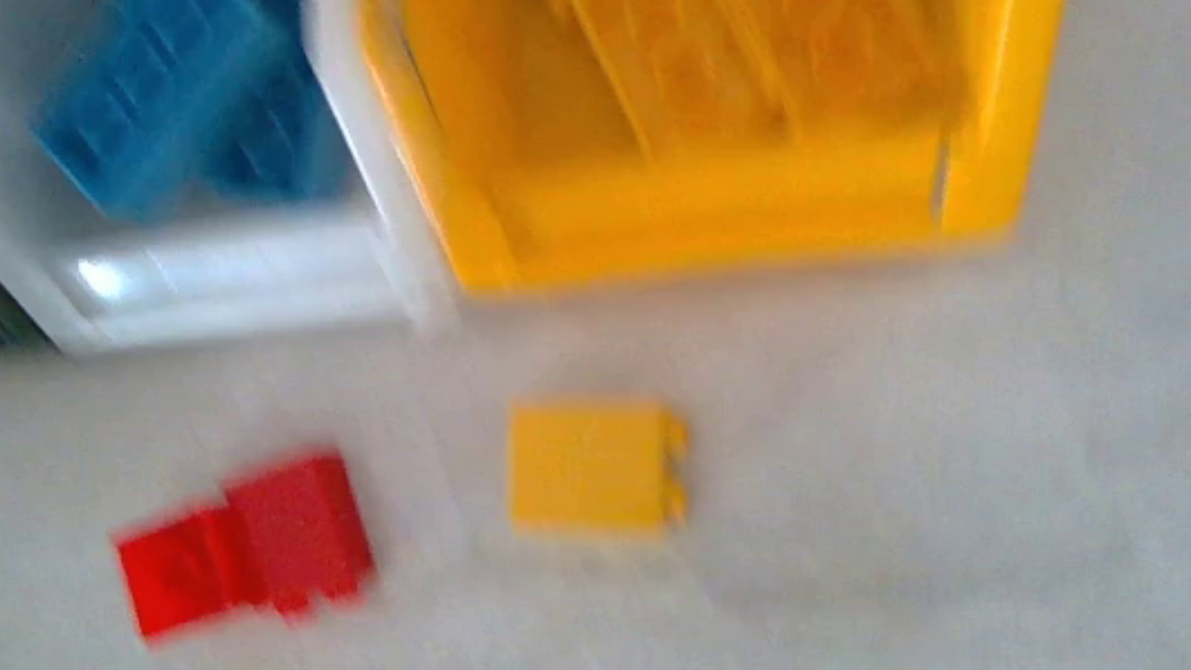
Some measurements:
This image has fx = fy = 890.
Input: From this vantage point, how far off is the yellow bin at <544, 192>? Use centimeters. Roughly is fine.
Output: Roughly 19 cm.
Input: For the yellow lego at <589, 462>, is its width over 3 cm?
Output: Yep.
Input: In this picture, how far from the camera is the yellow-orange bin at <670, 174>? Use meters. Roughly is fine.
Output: Roughly 0.18 m.
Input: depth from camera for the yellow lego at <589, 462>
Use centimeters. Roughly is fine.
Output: Roughly 22 cm.
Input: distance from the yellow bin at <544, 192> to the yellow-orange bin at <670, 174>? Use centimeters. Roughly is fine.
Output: Roughly 3 cm.
